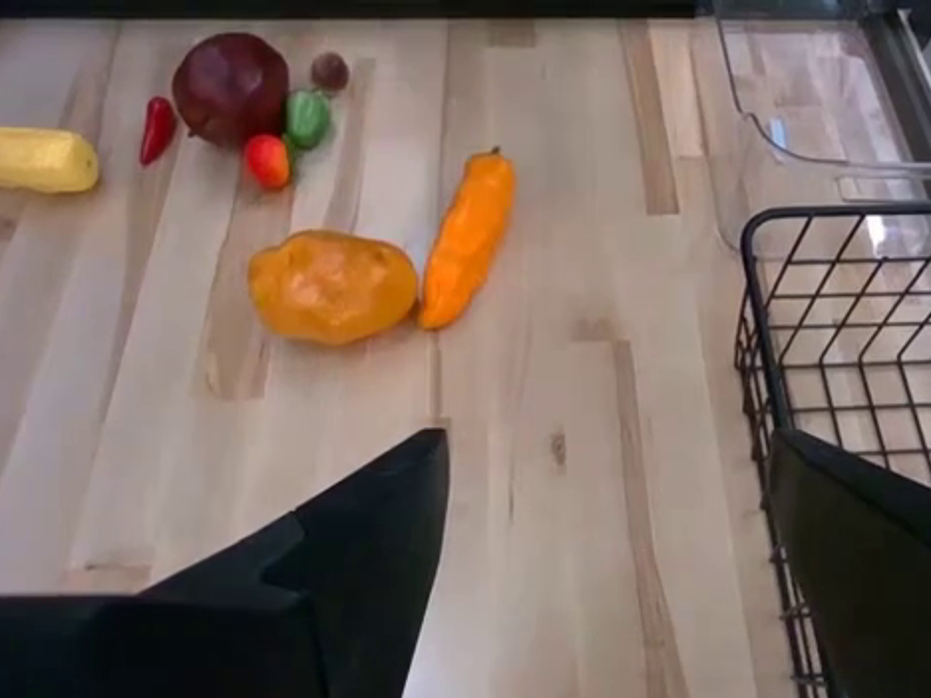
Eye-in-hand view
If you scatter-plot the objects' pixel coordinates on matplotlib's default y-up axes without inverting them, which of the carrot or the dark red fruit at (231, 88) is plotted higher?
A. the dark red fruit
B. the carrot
B
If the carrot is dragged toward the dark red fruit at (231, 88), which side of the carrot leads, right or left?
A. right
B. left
B
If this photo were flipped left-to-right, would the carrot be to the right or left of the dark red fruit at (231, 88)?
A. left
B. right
A
